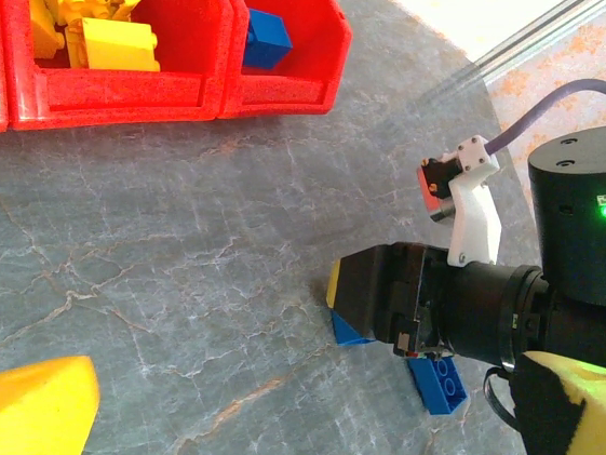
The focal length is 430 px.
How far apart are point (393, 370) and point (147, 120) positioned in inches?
10.29

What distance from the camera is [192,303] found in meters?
0.25

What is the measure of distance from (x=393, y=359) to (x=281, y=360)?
0.375 feet

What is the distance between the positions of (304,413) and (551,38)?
2.533ft

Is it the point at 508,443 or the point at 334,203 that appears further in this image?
the point at 508,443

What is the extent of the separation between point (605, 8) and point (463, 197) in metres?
0.66

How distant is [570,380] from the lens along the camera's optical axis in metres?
0.08

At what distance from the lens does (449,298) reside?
9.64 inches

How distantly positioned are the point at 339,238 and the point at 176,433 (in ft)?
0.64

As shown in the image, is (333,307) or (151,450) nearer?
(151,450)

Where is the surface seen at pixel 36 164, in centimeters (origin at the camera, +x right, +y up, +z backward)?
(-14.2, 3.3, -22.2)

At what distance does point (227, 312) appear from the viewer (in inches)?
10.46

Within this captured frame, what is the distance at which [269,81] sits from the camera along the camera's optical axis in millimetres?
297

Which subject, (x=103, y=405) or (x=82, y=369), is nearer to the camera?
(x=82, y=369)

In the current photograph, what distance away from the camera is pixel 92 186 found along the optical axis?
238mm

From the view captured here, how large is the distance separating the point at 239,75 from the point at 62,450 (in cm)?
23.6

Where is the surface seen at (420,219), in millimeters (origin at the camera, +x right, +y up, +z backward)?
(125, 8, -454)

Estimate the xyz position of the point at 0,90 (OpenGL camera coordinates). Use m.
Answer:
(-0.131, 0.060, -0.180)

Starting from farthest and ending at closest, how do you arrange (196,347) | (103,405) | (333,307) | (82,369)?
(333,307)
(196,347)
(103,405)
(82,369)

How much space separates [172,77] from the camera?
24.2 centimetres

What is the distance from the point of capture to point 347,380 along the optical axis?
30.9 centimetres

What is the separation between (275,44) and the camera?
0.34 m

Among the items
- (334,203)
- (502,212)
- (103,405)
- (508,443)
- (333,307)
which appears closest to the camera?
(103,405)
